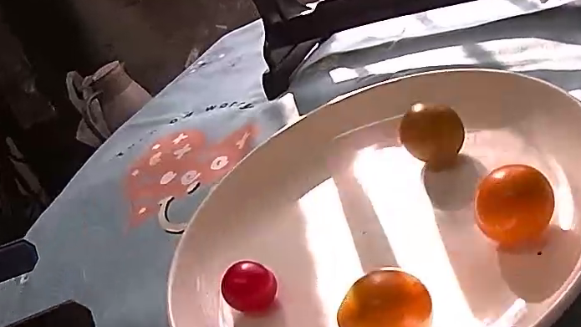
Which object has less sideways clearance from the picture's left border, the small orange fruit at (513, 203) or the red cherry tomato at (248, 287)?
Answer: The red cherry tomato.
In the camera view, does sliding the red cherry tomato at (248, 287) away from the small orange fruit at (513, 203) mean moving it left or right?
Answer: Left.
